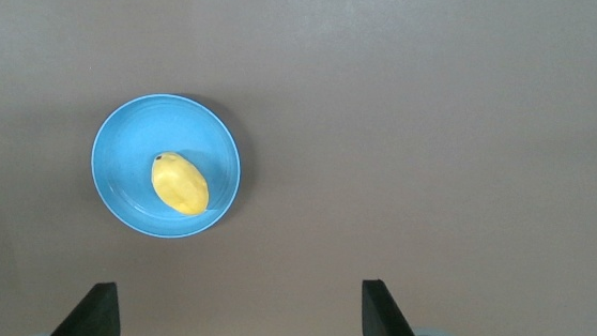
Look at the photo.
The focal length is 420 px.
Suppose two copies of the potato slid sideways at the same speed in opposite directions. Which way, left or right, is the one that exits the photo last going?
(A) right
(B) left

(A)

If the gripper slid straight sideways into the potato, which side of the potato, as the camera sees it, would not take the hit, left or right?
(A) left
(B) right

(A)

